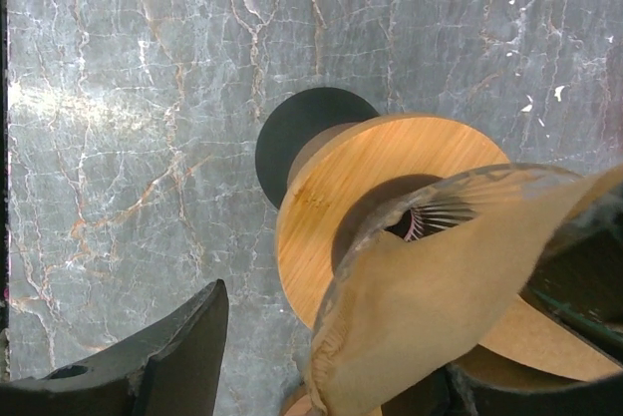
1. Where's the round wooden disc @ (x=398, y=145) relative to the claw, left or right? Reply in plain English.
In this image, the round wooden disc @ (x=398, y=145) sits on the gripper's right.
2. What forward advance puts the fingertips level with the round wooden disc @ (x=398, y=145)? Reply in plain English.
Along the gripper's pointing direction, the round wooden disc @ (x=398, y=145) lies ahead of the fingertips by 37 mm.
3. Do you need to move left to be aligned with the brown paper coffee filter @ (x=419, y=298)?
no
